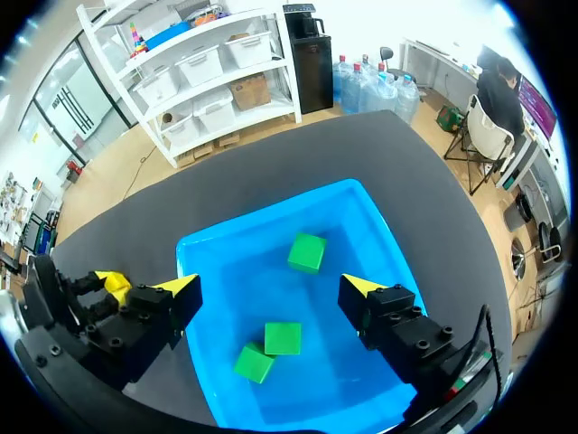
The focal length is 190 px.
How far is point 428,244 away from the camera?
17.6 cm

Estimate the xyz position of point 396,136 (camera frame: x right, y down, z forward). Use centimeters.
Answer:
(20.4, -13.0, 26.6)

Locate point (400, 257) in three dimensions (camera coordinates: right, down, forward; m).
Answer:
(0.086, 0.032, 0.112)

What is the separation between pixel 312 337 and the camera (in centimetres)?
15.3

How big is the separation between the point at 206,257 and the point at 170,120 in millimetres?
1324

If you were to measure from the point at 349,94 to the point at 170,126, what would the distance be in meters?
1.399

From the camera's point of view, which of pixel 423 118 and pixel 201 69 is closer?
pixel 201 69

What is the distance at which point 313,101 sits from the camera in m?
1.402

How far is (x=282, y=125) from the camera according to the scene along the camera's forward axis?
1.472 meters

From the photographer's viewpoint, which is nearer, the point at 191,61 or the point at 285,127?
the point at 191,61

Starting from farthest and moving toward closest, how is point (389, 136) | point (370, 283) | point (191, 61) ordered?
point (191, 61) > point (389, 136) > point (370, 283)

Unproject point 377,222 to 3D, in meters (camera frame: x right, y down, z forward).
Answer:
(0.074, 0.009, 0.130)

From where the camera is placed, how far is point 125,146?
81.13 inches

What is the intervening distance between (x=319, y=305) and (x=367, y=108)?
1435 mm

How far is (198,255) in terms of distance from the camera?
16.2cm

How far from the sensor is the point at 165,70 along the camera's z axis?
0.816 metres

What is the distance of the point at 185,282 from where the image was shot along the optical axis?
0.090 metres

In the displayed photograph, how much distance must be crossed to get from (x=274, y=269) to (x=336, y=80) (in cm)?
164.7

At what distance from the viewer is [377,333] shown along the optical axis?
0.061m

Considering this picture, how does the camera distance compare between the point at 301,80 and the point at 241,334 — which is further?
the point at 301,80

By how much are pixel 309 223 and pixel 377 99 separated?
129.5 cm

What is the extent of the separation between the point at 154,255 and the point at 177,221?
0.209ft

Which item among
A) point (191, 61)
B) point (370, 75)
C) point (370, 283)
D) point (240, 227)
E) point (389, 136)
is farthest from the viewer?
point (370, 75)
